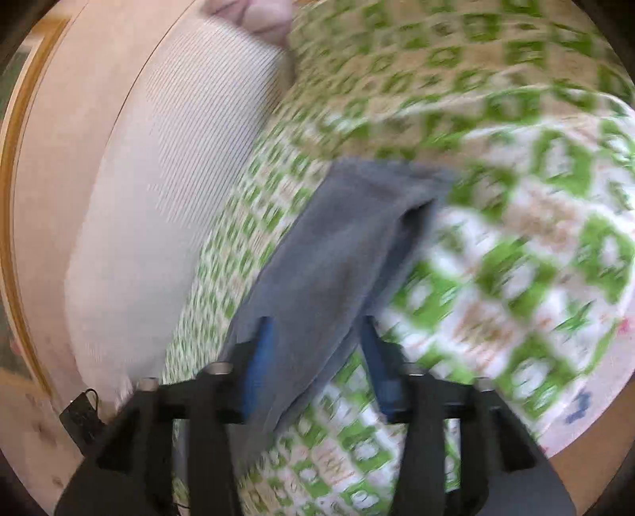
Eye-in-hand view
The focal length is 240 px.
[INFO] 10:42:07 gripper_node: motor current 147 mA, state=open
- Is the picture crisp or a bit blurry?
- A bit blurry
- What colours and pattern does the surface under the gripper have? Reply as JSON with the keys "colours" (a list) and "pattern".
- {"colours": ["green", "white"], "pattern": "checked, with small printed figures"}
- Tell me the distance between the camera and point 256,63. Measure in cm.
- 40.1 cm
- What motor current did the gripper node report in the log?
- 147 mA
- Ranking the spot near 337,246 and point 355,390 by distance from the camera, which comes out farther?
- The spot near 337,246
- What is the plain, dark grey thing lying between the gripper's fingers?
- It is a folded piece of grey cloth.
